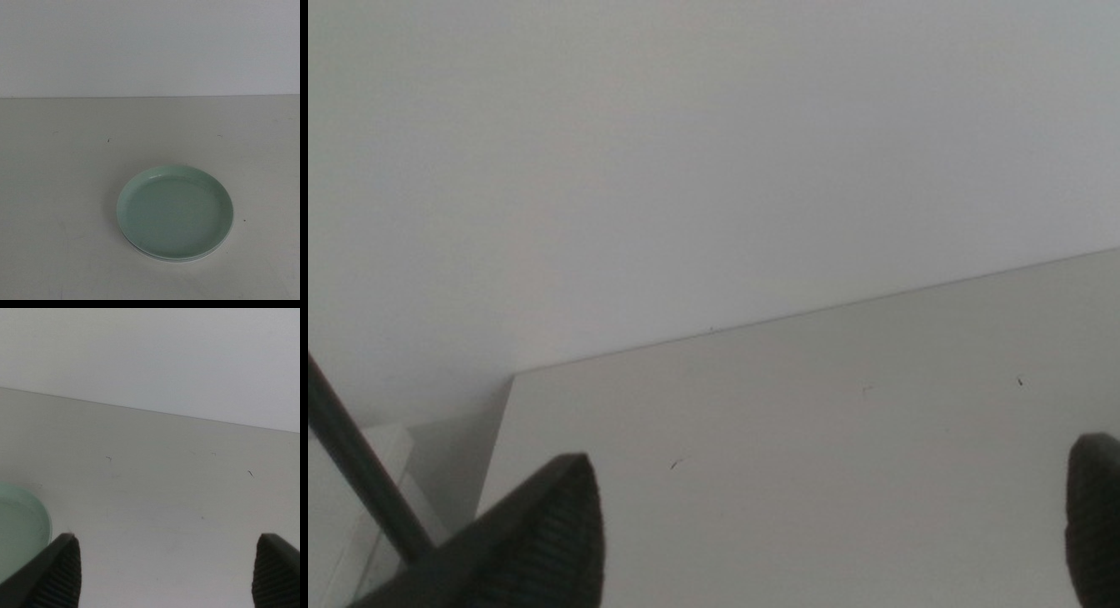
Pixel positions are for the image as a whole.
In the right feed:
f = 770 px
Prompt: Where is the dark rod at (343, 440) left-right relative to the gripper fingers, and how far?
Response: Close to 273 millimetres left.

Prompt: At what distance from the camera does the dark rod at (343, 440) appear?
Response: About 439 millimetres from the camera.

